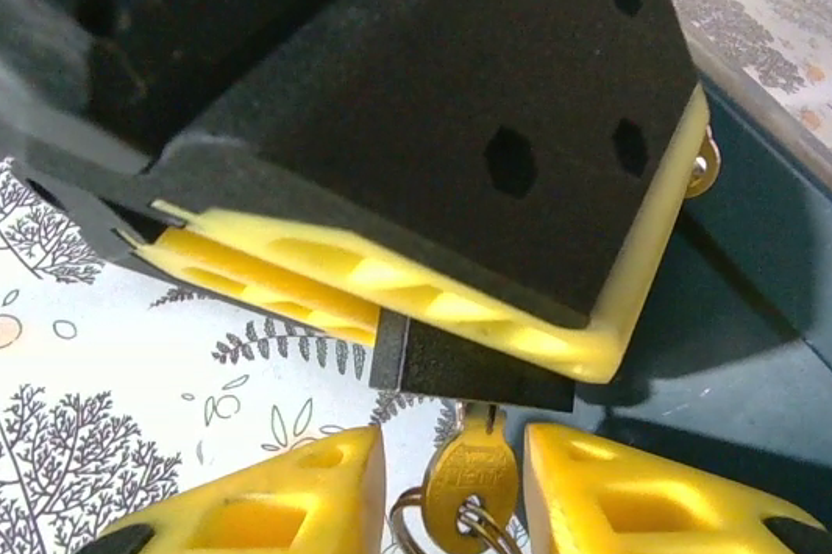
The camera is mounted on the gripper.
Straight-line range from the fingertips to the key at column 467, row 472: 0.5 centimeters.
